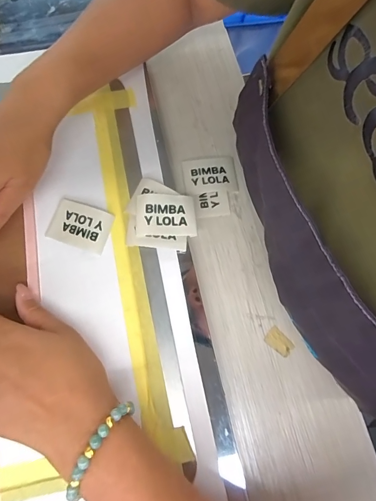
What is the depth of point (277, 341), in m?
0.30
